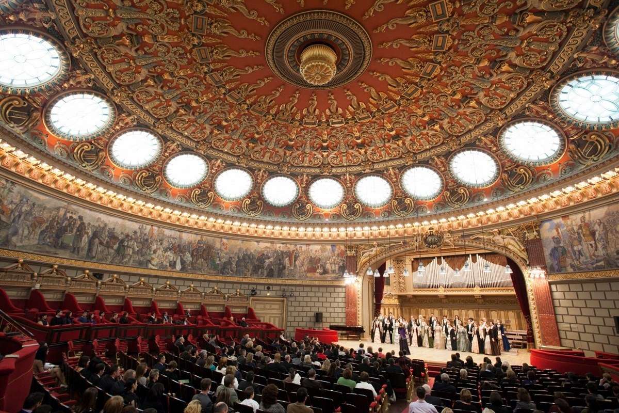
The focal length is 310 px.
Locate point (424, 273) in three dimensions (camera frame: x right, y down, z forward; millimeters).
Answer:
(10100, 5897, 27578)

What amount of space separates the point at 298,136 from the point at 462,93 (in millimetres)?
9945

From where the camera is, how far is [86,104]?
1634 cm

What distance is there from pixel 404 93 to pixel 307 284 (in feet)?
48.4

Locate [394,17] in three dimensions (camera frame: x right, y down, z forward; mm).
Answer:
(3430, -7596, 12648)

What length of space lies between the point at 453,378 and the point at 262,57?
48.4 ft

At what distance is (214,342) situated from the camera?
45.4ft

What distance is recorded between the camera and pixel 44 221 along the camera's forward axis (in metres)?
15.3

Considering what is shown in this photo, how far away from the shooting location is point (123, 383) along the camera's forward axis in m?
6.01

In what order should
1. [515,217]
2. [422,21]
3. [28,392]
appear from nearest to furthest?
[28,392] < [422,21] < [515,217]

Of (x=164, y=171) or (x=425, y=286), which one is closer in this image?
(x=164, y=171)

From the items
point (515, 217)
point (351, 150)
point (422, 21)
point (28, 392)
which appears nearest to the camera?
point (28, 392)

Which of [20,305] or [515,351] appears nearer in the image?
[20,305]

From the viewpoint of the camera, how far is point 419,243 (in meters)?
22.1

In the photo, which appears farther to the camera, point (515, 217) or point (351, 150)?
point (351, 150)

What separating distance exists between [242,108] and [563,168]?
17820 millimetres

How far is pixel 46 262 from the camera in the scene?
1506 centimetres

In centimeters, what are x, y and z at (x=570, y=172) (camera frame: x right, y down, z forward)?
(1362, -176, 1641)

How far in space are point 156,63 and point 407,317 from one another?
87.4ft

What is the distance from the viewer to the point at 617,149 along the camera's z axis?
14.4 m

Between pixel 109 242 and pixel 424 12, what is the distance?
19.7 meters

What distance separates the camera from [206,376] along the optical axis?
7652 millimetres

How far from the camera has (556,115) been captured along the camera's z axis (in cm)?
1552
